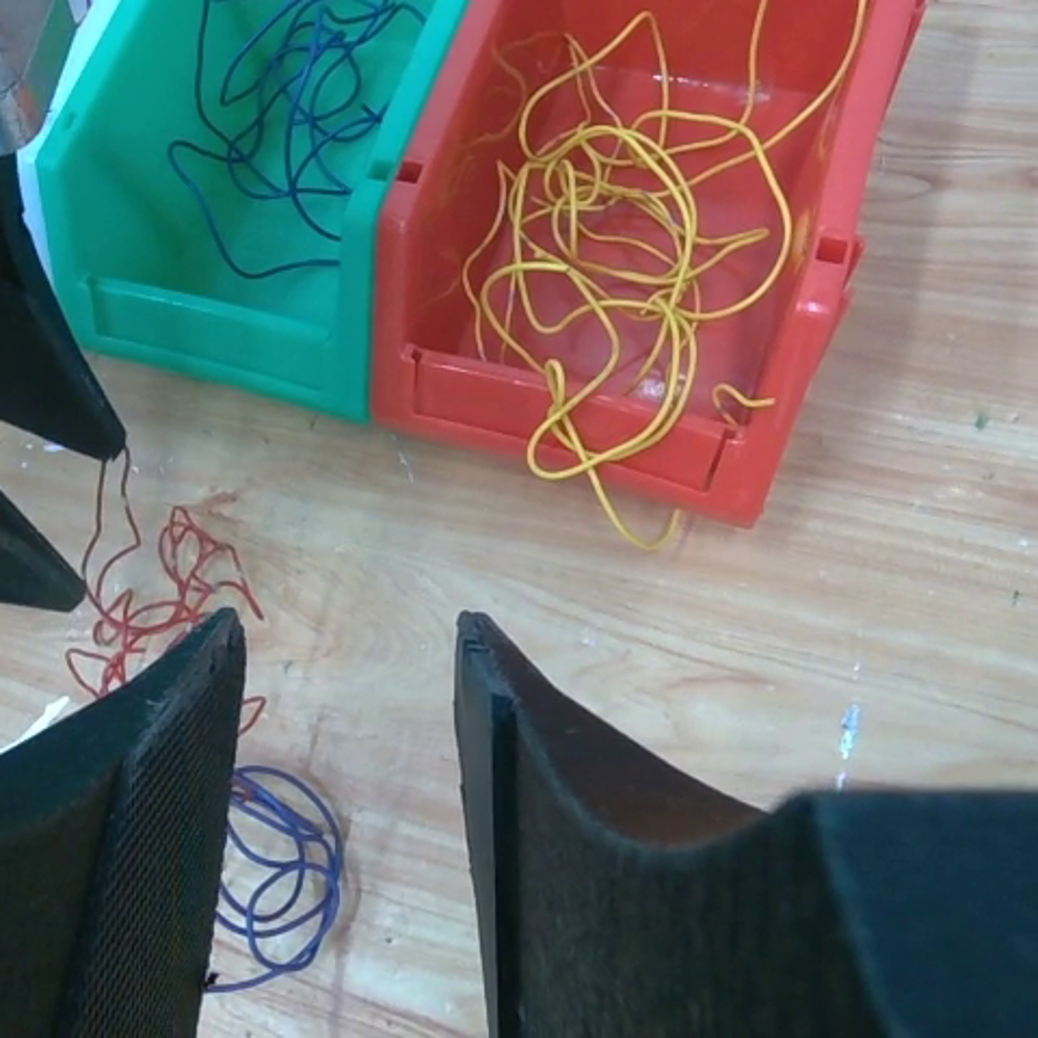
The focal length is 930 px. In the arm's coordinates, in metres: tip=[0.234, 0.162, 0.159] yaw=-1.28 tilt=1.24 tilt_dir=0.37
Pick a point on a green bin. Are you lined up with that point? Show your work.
Green bin: at (130, 284)
Spot straight below the gripper: (485, 744)
Error right in the picture ≈ -0.109 m
Error up in the picture ≈ 0.151 m
Picture right, in the arm's axes = (cos(yaw), sin(yaw)) = (cos(-1.28), sin(-1.28)) = (0.287, -0.958)
Picture up, in the arm's axes = (-sin(yaw), cos(yaw)) = (0.958, 0.287)
Move = error right × picture right + error up × picture up = -0.109 × (0.287, -0.958) + 0.151 × (0.958, 0.287) = (0.113, 0.148) m
Goal = tip + move = (0.234, 0.162) + (0.113, 0.148) = (0.347, 0.310) m
Distance to move = √(0.113² + 0.148²) = 0.186 m
Lined up (within 0.02 m)? 0.186 ≥ 0.02, so no
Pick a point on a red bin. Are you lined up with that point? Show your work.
Red bin: at (803, 323)
Spot straight below the gripper: (485, 744)
Error right in the picture ≈ 0.092 m
Error up in the picture ≈ 0.088 m
Picture right, in the arm's axes = (cos(yaw), sin(yaw)) = (cos(-1.28), sin(-1.28)) = (0.287, -0.958)
Picture up, in the arm's axes = (-sin(yaw), cos(yaw)) = (0.958, 0.287)
Move = error right × picture right + error up × picture up = 0.092 × (0.287, -0.958) + 0.088 × (0.958, 0.287) = (0.111, -0.063) m
Goal = tip + move = (0.234, 0.162) + (0.111, -0.063) = (0.345, 0.099) m
Distance to move = √(0.111² + (-0.063)²) = 0.128 m
Lined up (within 0.02 m)? 0.128 ≥ 0.02, so no
